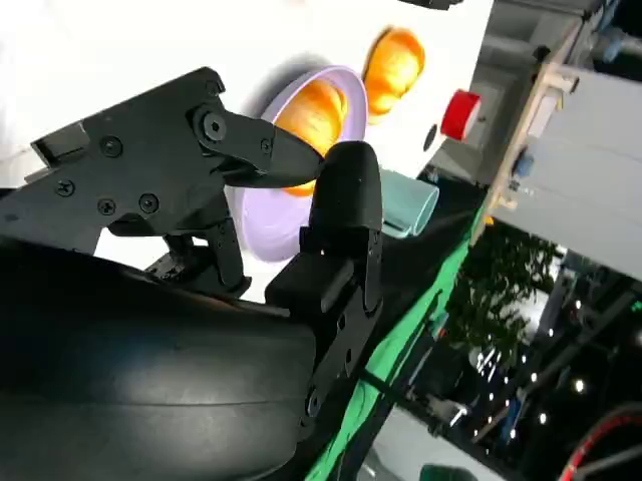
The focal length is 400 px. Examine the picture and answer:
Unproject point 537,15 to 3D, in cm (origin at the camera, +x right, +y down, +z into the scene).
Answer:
(94.3, -100.2, 169.7)

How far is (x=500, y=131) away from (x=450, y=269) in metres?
0.97

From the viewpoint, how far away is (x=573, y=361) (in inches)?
174.01

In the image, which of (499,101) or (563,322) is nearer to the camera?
(499,101)

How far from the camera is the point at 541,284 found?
404.0 centimetres

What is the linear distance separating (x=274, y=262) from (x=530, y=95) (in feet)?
5.30

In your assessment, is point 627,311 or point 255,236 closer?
point 255,236

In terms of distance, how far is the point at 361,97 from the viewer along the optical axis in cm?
39.4

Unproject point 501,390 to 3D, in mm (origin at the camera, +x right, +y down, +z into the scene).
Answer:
(2043, 1663, 4433)

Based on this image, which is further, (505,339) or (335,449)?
(505,339)

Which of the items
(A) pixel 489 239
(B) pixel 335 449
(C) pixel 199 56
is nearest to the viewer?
(C) pixel 199 56

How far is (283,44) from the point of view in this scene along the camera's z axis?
0.979 ft

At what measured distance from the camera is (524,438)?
454.1 centimetres

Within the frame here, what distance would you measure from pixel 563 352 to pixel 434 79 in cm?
485.9

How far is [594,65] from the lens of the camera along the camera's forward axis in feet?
6.67

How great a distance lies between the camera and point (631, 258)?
218.1cm

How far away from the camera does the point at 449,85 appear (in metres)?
0.71

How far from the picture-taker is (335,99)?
0.33 meters

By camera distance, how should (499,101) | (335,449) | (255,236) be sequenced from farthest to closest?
(499,101)
(335,449)
(255,236)

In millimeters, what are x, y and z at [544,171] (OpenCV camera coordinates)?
(1176, -384, 2058)

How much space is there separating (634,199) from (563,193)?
310 mm

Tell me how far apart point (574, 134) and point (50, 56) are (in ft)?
7.22

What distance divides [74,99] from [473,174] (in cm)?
205.4
